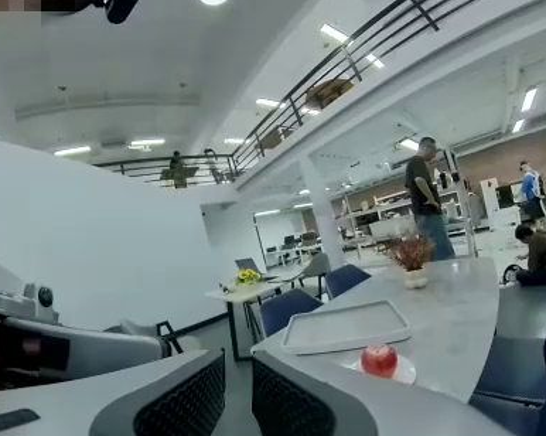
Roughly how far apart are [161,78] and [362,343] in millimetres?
6328

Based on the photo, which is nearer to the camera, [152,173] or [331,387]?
[331,387]

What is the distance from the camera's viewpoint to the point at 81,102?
381.6cm

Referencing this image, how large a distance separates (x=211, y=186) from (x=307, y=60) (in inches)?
149.54

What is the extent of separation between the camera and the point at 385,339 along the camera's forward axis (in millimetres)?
502

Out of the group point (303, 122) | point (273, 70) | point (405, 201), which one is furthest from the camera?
point (273, 70)

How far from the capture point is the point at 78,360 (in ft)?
0.233

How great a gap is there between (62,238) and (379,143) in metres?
5.831

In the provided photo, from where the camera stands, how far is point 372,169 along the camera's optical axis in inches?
120.36

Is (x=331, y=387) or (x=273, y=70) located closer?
(x=331, y=387)

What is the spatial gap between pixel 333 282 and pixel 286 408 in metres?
1.196

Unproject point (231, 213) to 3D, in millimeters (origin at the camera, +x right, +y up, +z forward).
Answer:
(-1116, 144, 5683)

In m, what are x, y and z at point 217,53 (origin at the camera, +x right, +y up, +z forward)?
(-1.213, 4.150, 4.618)

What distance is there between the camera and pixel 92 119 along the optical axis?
4398mm

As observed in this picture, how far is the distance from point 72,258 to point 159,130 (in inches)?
215.99

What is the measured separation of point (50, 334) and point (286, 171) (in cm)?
462.6

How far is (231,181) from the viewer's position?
5484 millimetres

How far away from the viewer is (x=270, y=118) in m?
4.644

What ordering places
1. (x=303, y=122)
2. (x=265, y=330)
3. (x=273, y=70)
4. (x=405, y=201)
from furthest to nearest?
(x=273, y=70)
(x=303, y=122)
(x=405, y=201)
(x=265, y=330)

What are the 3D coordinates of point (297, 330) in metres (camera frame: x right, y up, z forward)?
(0.100, -0.403, 0.712)

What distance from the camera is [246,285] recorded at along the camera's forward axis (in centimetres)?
157.5

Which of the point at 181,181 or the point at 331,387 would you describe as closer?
the point at 331,387

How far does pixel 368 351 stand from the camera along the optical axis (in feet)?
1.322
